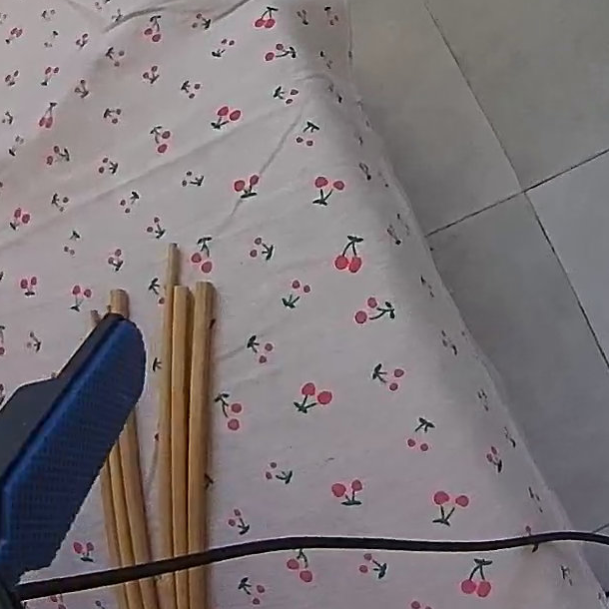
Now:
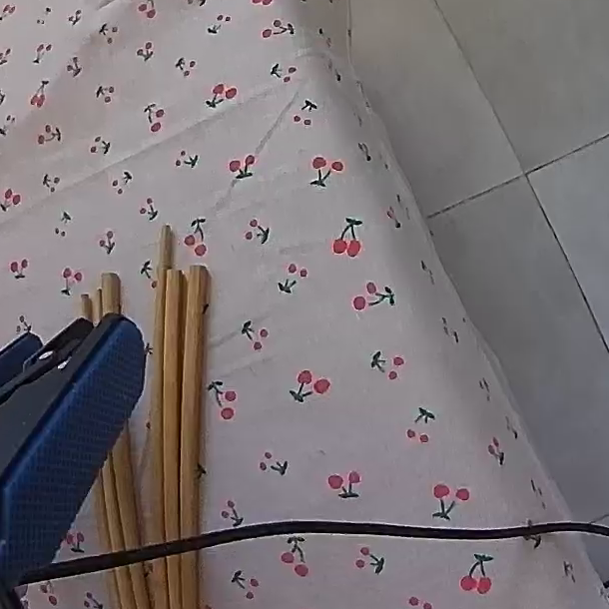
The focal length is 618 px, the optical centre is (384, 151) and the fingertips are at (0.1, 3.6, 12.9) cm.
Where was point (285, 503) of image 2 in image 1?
[289, 510]
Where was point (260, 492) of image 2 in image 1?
[265, 500]
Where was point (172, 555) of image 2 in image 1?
[181, 568]
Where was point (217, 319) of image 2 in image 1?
[224, 334]
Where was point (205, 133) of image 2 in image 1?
[210, 154]
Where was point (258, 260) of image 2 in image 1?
[262, 276]
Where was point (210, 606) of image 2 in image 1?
out of view
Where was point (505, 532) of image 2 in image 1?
[502, 543]
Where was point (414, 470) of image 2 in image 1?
[415, 478]
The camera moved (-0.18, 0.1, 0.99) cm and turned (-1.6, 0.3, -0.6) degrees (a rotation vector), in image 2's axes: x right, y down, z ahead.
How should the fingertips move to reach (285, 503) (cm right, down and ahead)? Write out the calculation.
Same point in image 1: (289, 510)
Lens distortion: too large to triangulate
Depth by eye ≈ 22.7 cm
Right of the camera ≈ -4.2 cm
Down from the camera ≈ 14.8 cm
Offset = (right, down, depth) - fingertips = (-4.2, 14.8, 22.7) - (0.1, 3.6, 12.9) = (-4.3, 11.2, 9.8) cm
Would the fingertips close on that exact spot? no
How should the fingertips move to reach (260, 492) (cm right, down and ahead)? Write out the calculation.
Same point in image 1: (265, 500)
Lens distortion: too large to triangulate
Depth by eye ≈ 23.1 cm
Right of the camera ≈ -5.3 cm
Down from the camera ≈ 14.6 cm
Offset = (right, down, depth) - fingertips = (-5.3, 14.6, 23.1) - (0.1, 3.6, 12.9) = (-5.4, 11.0, 10.2) cm
Would the fingertips close on that exact spot? no
